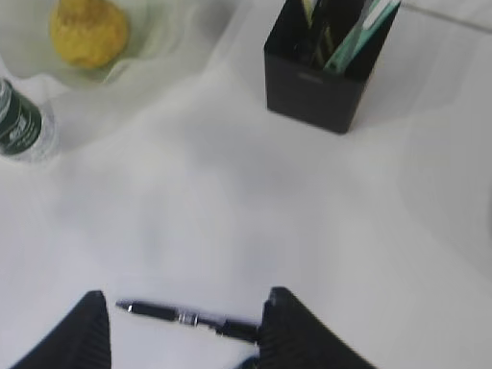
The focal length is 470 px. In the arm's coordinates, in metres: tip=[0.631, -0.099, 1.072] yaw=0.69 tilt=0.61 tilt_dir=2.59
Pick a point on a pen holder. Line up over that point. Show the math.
Pen holder: at (322, 99)
Where the gripper would land: (249, 282)
Gap right in the image ≈ 0.063 m
Gap up in the image ≈ 0.140 m
Image right, in the arm's axes = (cos(yaw), sin(yaw)) = (cos(0.69), sin(0.69)) = (0.771, 0.637)
Image up, in the arm's axes = (-sin(yaw), cos(yaw)) = (-0.637, 0.771)
Move = gap right · image right + gap up · image up = 0.063 · (0.771, 0.637) + 0.140 · (-0.637, 0.771) = (-0.041, 0.148) m
Target = tip + move = (0.631, -0.099) + (-0.041, 0.148) = (0.590, 0.049) m
Length of the move = √((-0.041)² + 0.148²) = 0.154 m
Lined up before moving (within 0.02 m)? 0.154 ≥ 0.02, so no
